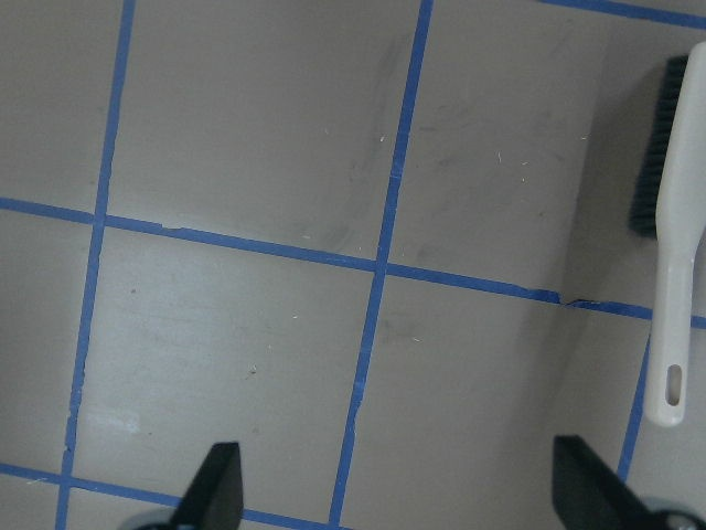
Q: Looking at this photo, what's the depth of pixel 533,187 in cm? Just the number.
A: 42.4
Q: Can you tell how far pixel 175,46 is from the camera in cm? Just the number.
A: 42.2
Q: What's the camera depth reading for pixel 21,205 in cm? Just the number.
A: 43.8
